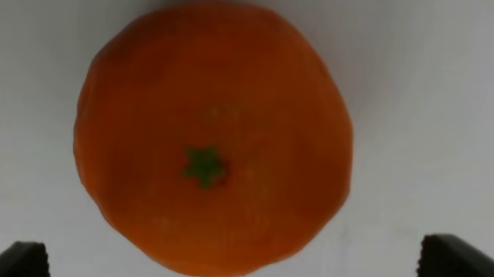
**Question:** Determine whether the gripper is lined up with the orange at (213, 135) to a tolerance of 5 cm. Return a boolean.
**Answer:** True

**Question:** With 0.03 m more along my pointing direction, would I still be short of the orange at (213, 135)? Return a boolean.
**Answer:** False

